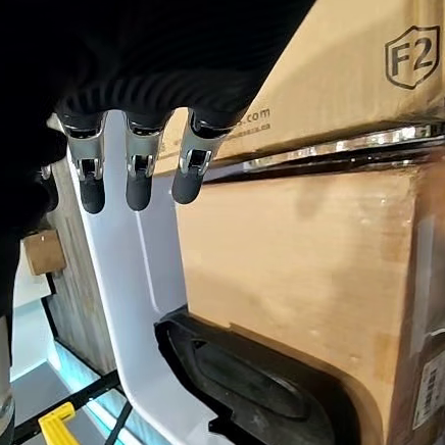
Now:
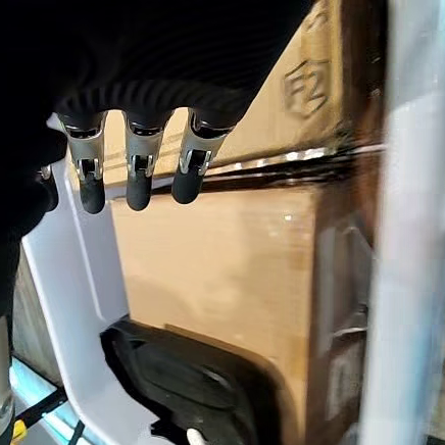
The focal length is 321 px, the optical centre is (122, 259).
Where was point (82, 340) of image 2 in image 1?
[135, 329]
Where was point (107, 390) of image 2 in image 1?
[161, 380]
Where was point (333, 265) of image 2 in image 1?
[434, 257]
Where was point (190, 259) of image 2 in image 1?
[259, 250]
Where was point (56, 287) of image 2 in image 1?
[115, 275]
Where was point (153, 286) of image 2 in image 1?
[215, 278]
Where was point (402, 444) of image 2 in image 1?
out of view
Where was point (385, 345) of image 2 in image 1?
out of view
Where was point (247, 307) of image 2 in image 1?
[325, 302]
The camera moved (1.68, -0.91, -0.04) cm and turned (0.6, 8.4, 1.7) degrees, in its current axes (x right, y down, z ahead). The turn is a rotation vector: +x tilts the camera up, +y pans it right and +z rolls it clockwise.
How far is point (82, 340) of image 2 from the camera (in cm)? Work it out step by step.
Match in image 1: (135, 329)
Lens distortion: small
Without the rotation = (135, 329) rotated by (-0.6, -8.4, -1.7) degrees = (90, 333)
Disparity in x = 90 - 82 = 8 px, too small to triangulate
Depth ~ 47.8 cm
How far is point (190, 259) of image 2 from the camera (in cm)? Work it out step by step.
Match in image 1: (259, 250)
Lens distortion: small
Without the rotation = (259, 250) rotated by (-0.6, -8.4, -1.7) degrees = (206, 251)
Disparity in x = 206 - 190 = 16 px
Pixels from centre = 206 - 122 = 84 px
Depth = (focal length * move right - pixels from centre * move ahead) / disparity = (321 * 1.68 - 84 * (-0.04)) / 16 = (539.28 - (-3.36)) / 16 = 542.64 / 16 = 33.9 cm
